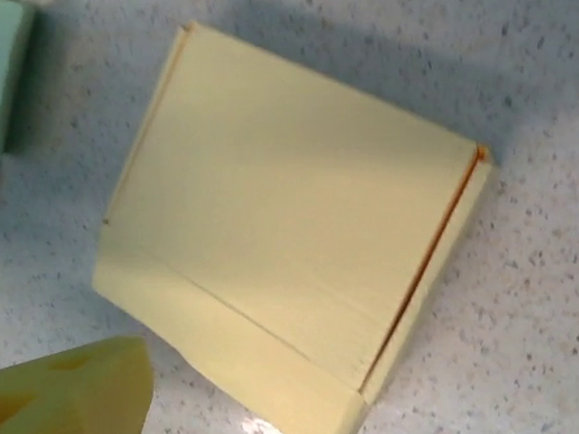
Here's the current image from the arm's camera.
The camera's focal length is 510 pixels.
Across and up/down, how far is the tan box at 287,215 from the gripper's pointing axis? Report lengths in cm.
Left 3.1 cm, then down 3.4 cm.
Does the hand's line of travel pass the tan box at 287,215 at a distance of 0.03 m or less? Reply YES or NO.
NO.
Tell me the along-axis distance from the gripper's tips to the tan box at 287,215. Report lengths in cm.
10.7 cm.
